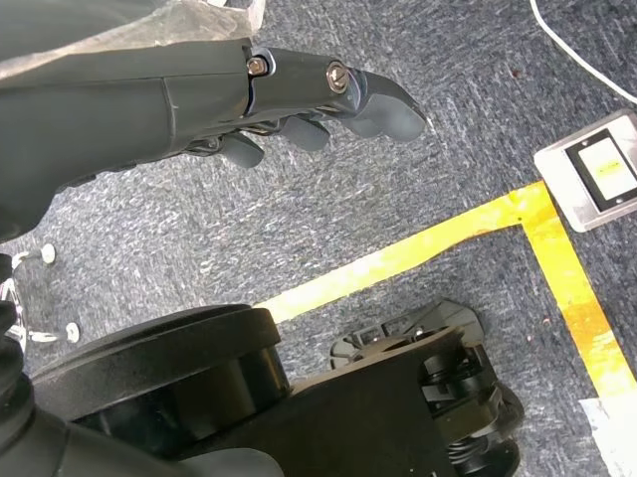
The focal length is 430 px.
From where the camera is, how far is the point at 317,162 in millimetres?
709

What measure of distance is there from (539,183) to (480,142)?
9.4 centimetres

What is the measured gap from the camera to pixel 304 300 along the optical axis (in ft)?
2.358

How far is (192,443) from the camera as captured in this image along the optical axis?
141mm

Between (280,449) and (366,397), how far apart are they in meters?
0.047

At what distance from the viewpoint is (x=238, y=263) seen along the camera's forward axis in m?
0.778

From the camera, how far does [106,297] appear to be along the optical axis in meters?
0.936

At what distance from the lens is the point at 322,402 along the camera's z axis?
0.165 meters

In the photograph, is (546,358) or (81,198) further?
(81,198)

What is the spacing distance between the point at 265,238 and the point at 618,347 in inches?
20.65

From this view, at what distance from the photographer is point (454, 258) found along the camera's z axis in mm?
614

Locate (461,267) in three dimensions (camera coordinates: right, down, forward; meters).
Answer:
(0.199, 0.041, 0.611)

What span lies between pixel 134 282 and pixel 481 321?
682mm

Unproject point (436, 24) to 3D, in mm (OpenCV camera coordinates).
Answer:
(170, -312, 628)

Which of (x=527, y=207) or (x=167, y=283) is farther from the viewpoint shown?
(x=167, y=283)

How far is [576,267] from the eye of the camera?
55.2 cm

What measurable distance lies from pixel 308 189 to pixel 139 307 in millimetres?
461

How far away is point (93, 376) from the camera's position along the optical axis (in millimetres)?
132

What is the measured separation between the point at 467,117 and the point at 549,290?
0.841ft

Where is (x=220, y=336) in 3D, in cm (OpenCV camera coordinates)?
(-3.5, 3.5, 15.2)

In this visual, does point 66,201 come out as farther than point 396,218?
Yes
